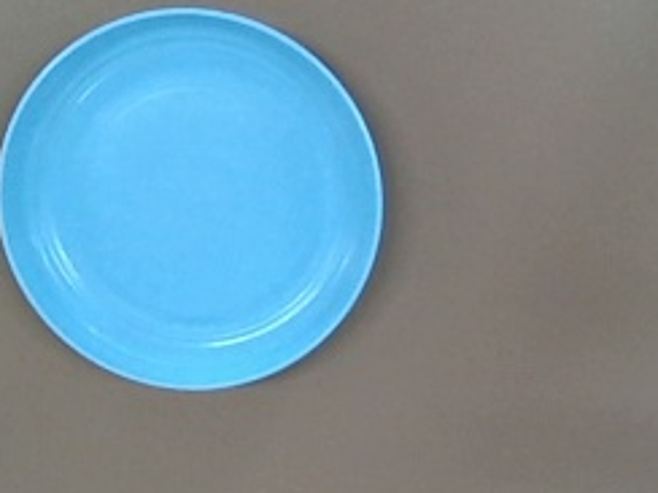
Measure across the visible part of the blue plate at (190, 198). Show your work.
Real size ≈ 20.2 cm
Edges: (190, 9), (190, 389)
Size in the image = 389 - 9 = 380 px
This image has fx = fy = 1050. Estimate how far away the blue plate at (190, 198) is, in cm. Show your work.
Depth = focal length × real size / size in the image = 1050 × 20.2 / 380 = 55.8 cm
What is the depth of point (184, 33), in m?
0.536
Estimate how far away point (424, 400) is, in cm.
58.0
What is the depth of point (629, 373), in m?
0.574
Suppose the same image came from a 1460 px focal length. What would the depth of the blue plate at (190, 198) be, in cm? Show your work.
Depth = focal length × real size / size in the image = 1460 × 20.2 / 380 = 77.6 cm
